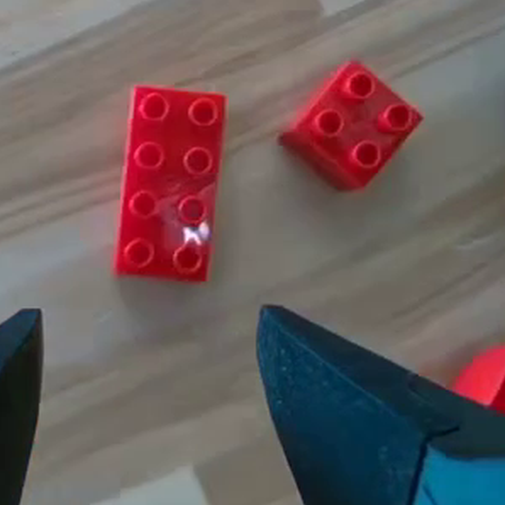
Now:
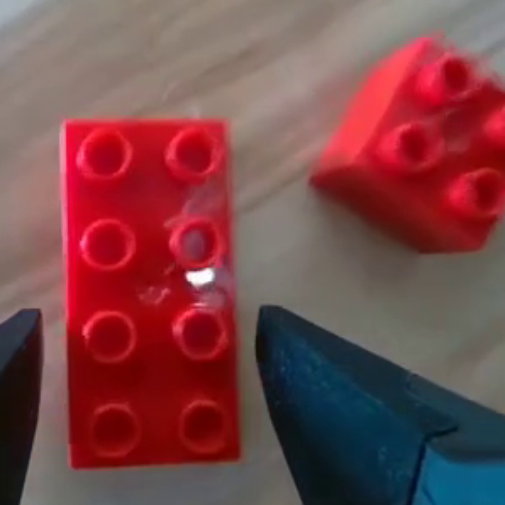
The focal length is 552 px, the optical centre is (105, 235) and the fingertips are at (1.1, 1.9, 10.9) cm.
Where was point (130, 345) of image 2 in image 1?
[154, 210]
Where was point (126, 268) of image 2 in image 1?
[157, 170]
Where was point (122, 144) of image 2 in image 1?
[164, 102]
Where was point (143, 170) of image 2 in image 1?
[174, 117]
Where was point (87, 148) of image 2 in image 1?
[145, 102]
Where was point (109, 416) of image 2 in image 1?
[137, 245]
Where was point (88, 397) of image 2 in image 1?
[128, 235]
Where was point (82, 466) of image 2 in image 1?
[119, 273]
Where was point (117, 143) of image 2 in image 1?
[161, 101]
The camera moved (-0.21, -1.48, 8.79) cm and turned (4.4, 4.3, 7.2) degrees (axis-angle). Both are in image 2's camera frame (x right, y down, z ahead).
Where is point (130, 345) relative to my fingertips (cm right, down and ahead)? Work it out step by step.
Same point in image 1: (154, 210)
Lens distortion: small
Corrected for the turn = (154, 210) rotated by (-4.4, -4.3, -7.2) degrees = (112, 249)
Shift in y = 249 - 345 = -96 px
Pixels from centre = 249 - 235 = 14 px
Depth = (focal length × move down - pixels from centre × move ahead) / shift = (552 × (-1.48) - 14 × 8.79) / (-96) = (-816.96 - 123.06) / (-96) = -940.02 / (-96) = 9.8 cm
Right of the camera = (x - centre x) × depth / focal length = (130 - 105) × 9.8 / 552 = 0.4 cm
Down from the camera = (y - centre y) × depth / focal length = (345 - 235) × 9.8 / 552 = 2.0 cm
From the fingertips = (right, down, depth) - fingertips = (0.4, 2.0, 9.8) - (1.1, 1.9, 10.9) = (-0.7, 0.1, -1.1) cm
Between the fingers? yes
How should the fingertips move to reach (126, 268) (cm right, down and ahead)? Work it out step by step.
Same point in image 1: (157, 170)
Lens distortion: small
Corrected for the turn = (157, 170) rotated by (-4.4, -4.3, -7.2) degrees = (109, 209)
Shift in y = 209 - 268 = -59 px
Pixels from centre = 209 - 235 = -26 px
Depth = (focal length × move down - pixels from centre × move ahead) / shift = (552 × (-1.48) - (-26) × 8.79) / (-59) = (-816.96 - (-228.54)) / (-59) = -588.42 / (-59) = 10.0 cm
Right of the camera = (x - centre x) × depth / focal length = (126 - 105) × 10.0 / 552 = 0.4 cm
Down from the camera = (y - centre y) × depth / focal length = (268 - 235) × 10.0 / 552 = 0.6 cm
From the fingertips = (right, down, depth) - fingertips = (0.4, 0.6, 10.0) - (1.1, 1.9, 10.9) = (-0.7, -1.3, -0.9) cm
Between the fingers? maybe
